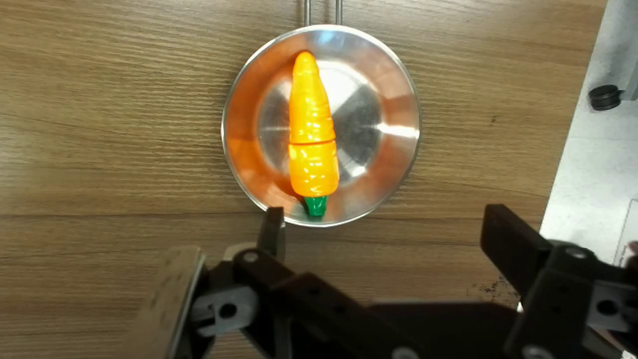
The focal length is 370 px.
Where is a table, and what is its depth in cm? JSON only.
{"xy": [110, 150], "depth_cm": 26.1}
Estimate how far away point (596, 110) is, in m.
1.07
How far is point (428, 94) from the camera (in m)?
0.28
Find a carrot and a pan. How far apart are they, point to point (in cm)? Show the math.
Carrot: at (313, 125), depth: about 24.2 cm
Pan: at (398, 164), depth: about 27.8 cm
Gap across the image: about 6.9 cm
Depth gap = 27.8 - 24.2 = 3.6 cm
Distance = sqrt(gap across the image^2 + depth gap^2) = sqrt(6.9^2 + 3.6^2) = 7.8 cm
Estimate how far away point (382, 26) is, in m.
0.27
